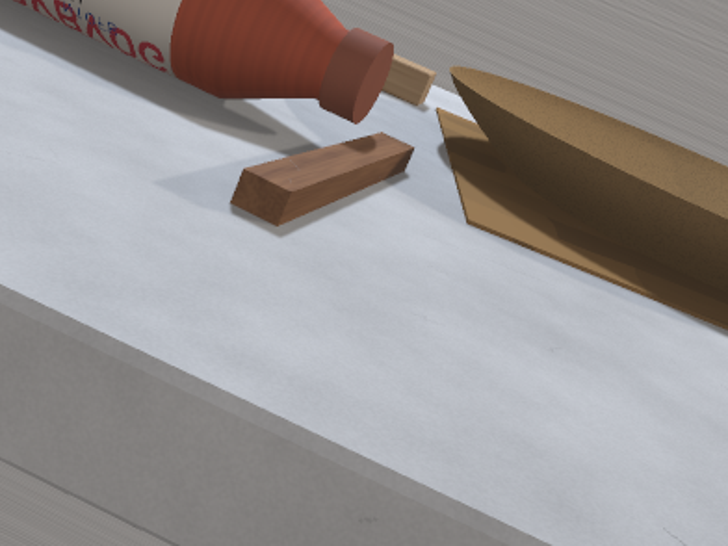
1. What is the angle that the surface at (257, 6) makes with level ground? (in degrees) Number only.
67
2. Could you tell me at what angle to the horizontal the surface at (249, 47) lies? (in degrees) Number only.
82
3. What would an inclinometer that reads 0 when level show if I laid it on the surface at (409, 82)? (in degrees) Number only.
90
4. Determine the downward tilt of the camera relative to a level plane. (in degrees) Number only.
17
